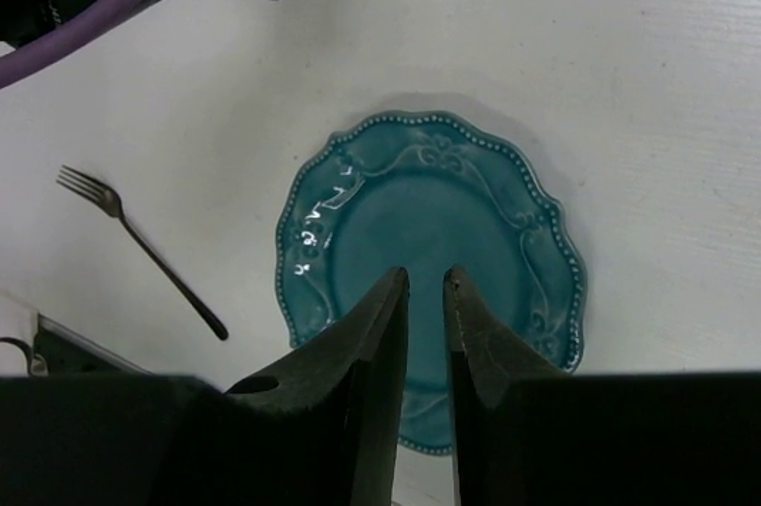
* **gripper lateral delta to the plate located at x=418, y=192 (cm; count right as positive):** -1.0
